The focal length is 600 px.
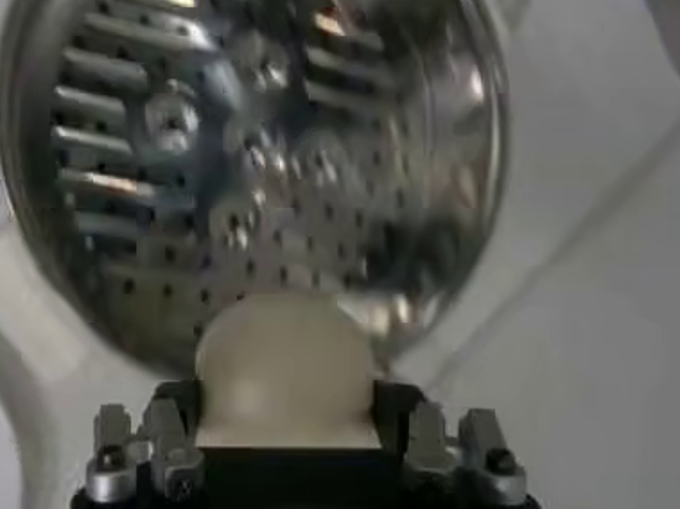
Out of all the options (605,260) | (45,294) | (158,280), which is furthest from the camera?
(605,260)

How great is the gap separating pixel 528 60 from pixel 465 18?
1.056 ft

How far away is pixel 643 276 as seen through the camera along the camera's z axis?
0.613 metres

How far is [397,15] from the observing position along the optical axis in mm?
396

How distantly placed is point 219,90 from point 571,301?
1.440ft

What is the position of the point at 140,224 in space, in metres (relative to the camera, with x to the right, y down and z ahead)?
(-0.121, -0.018, 0.348)

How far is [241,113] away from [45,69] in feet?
0.394

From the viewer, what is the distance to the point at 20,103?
0.914 feet

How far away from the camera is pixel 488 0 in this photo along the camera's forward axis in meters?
0.369

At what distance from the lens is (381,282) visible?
0.369 m

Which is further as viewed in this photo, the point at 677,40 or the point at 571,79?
the point at 677,40

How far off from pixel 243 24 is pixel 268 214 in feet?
0.393

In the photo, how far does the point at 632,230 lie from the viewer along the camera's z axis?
2.246 feet

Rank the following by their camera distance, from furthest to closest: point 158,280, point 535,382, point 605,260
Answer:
point 605,260
point 535,382
point 158,280

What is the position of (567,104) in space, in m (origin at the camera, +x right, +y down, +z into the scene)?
(0.244, -0.163, 0.686)

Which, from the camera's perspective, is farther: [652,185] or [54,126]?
[652,185]

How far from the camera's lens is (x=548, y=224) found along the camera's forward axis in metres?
0.682

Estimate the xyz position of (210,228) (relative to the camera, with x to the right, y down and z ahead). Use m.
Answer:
(-0.082, -0.016, 0.369)

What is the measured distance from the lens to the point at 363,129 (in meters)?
0.403

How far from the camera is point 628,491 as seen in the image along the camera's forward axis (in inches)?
19.15

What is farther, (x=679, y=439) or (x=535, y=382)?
(x=535, y=382)

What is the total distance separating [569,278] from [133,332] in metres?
0.499

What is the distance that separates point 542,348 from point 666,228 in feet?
0.606
